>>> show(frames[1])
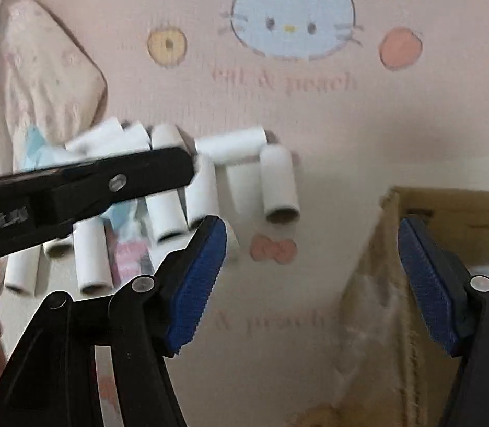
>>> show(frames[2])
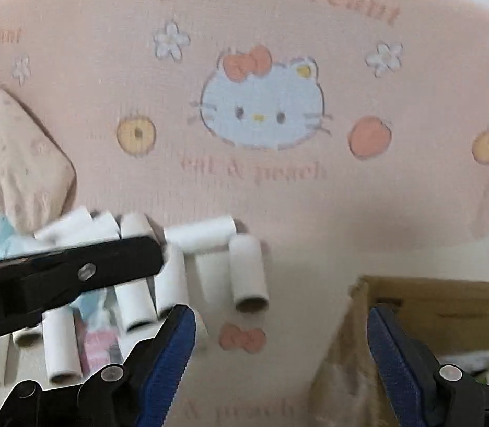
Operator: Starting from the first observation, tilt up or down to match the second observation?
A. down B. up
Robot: B.
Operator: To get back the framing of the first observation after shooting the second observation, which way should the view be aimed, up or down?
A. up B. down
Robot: B.
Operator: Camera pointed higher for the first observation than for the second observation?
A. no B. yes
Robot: A.
